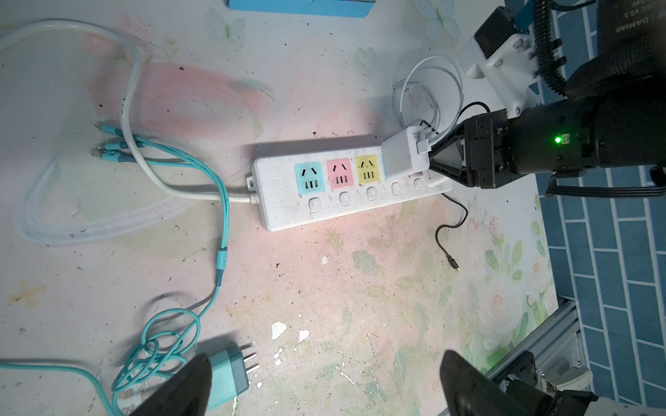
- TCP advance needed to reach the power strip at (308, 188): 0.20 m
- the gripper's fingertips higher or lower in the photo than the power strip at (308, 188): lower
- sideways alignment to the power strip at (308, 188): left by 0.02 m
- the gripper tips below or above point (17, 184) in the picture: below
